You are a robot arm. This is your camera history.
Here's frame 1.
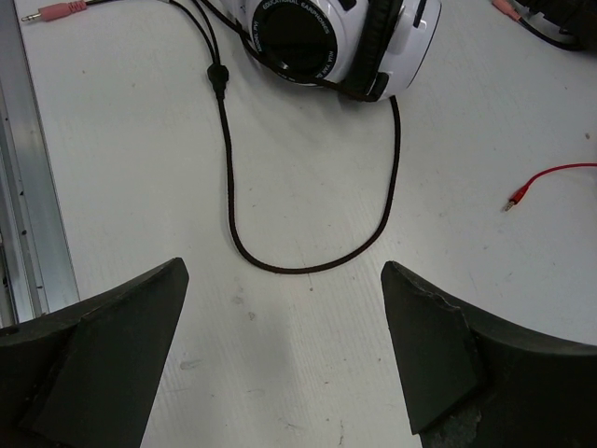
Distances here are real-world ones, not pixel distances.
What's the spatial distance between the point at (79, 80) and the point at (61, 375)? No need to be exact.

11 inches

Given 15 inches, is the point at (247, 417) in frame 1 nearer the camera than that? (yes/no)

Yes

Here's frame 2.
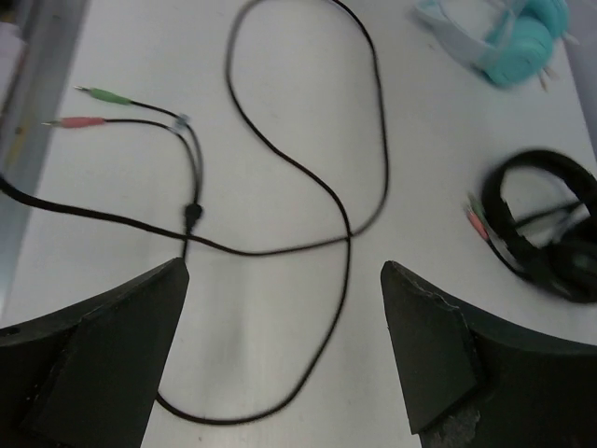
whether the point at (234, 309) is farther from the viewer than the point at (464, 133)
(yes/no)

No

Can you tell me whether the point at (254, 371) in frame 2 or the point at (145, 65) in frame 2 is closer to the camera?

The point at (254, 371) in frame 2

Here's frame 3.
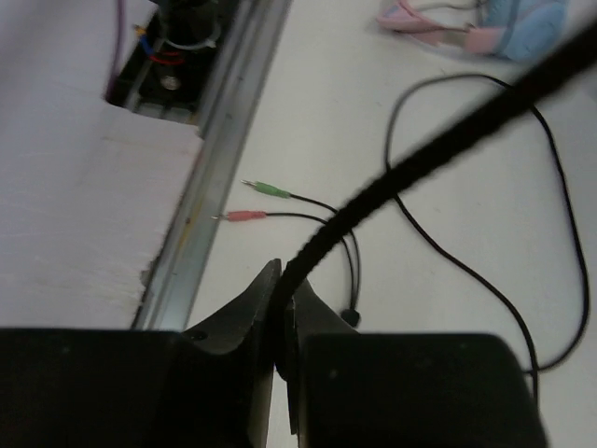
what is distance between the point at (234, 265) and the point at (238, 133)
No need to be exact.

5 inches

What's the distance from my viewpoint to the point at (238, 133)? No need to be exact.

15 inches

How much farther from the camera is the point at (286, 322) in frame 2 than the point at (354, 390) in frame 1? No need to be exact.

3 inches

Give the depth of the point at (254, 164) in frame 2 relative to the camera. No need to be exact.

15 inches

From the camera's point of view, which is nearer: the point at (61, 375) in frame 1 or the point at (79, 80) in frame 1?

The point at (61, 375) in frame 1

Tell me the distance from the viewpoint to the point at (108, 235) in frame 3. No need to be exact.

12 inches

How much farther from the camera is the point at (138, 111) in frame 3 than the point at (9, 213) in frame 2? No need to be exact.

3 inches

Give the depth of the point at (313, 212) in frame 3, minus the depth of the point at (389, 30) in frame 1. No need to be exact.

4 inches

